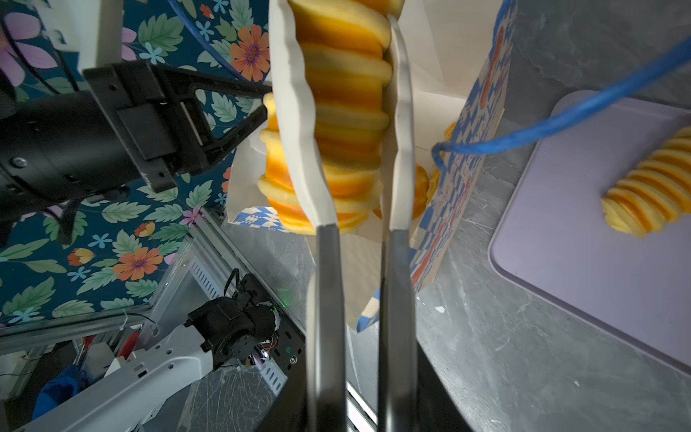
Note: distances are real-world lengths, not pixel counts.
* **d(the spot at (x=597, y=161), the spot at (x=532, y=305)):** 0.204 m
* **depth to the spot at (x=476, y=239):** 0.371 m
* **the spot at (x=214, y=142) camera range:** 0.187 m
